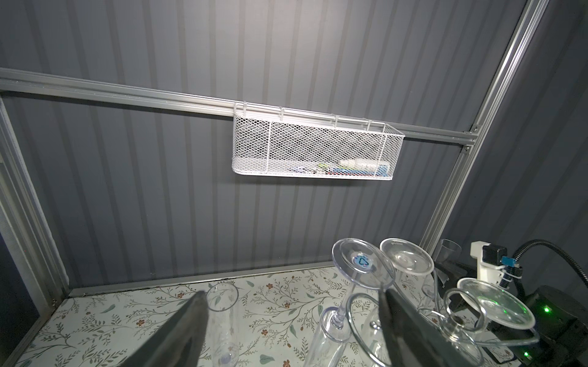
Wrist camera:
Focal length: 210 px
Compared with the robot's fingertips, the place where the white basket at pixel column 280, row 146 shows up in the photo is higher.
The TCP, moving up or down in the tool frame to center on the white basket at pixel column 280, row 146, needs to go 0.03 m down.
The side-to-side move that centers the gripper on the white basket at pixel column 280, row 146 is 0.02 m left.
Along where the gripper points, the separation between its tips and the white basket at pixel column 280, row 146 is 0.34 m.
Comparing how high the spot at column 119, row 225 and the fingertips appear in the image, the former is higher.
